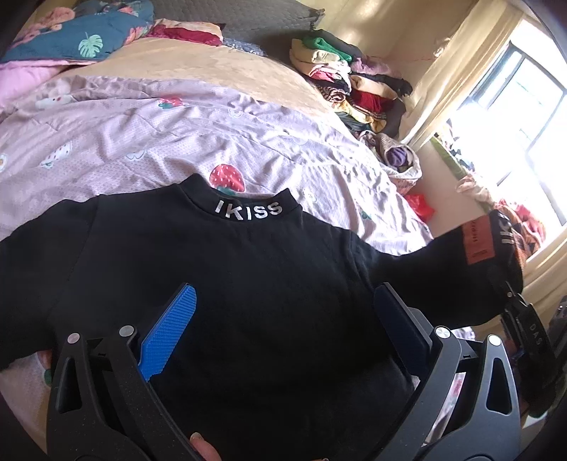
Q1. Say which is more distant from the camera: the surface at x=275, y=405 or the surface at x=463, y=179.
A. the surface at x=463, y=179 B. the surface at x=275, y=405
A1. A.

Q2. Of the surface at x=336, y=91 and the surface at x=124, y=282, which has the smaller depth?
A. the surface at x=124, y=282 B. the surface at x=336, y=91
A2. A.

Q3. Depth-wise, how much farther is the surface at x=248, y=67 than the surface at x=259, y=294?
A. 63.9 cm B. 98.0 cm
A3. A.

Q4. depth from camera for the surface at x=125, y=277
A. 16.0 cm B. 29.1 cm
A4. A.

